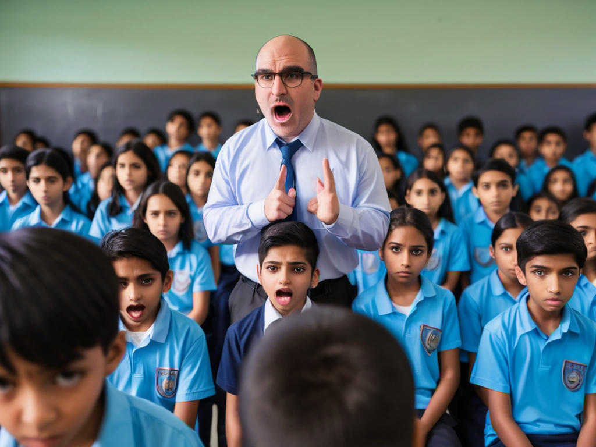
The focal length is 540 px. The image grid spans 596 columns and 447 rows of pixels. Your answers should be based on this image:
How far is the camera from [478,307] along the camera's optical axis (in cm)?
220

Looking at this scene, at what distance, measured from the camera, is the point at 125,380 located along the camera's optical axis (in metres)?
1.66

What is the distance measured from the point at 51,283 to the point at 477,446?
1.74 m

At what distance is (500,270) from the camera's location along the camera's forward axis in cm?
230

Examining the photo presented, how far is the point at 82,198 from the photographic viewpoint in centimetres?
407

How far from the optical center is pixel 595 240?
2.45 metres

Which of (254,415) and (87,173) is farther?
(87,173)

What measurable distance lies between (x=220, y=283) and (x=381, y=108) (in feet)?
11.4

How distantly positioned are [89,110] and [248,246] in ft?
14.5

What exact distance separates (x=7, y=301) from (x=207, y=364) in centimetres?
114

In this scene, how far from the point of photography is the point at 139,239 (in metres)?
1.74

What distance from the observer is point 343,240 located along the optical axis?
176cm

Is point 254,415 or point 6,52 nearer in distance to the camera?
point 254,415

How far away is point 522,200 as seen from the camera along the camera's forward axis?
146 inches

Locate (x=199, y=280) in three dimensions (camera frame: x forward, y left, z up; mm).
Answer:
(2463, 444, -259)

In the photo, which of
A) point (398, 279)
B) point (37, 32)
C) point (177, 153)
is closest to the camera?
point (398, 279)

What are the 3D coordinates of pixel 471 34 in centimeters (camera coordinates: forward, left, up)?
(564, -180, 196)

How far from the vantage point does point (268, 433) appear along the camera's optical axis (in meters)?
0.57

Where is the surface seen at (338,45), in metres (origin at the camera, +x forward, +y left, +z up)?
(5.64, -0.42, 1.84)

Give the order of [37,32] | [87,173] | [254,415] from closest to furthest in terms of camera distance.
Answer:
[254,415]
[87,173]
[37,32]

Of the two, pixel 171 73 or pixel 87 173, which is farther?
pixel 171 73

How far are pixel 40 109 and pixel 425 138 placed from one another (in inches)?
156

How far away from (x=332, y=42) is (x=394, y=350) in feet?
17.8
